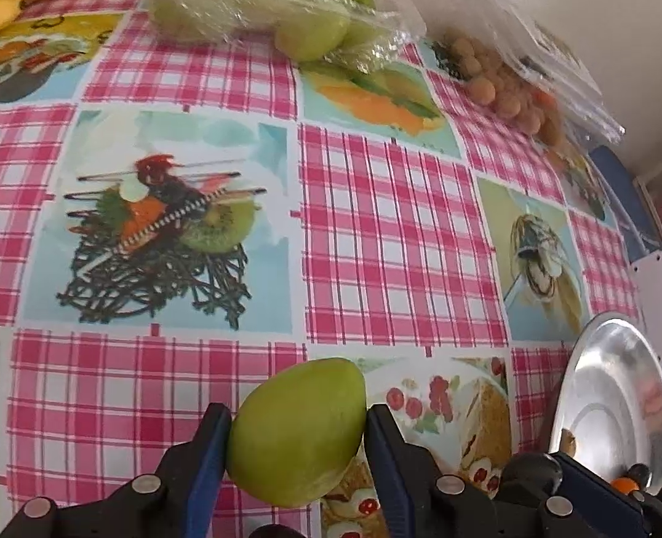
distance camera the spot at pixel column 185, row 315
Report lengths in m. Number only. 0.142
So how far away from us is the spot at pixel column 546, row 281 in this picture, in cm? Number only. 24.3
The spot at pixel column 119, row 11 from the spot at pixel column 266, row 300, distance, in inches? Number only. 10.2
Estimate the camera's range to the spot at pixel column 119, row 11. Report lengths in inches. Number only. 8.2
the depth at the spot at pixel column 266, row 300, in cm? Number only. 15.8
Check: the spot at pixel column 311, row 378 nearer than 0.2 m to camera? yes
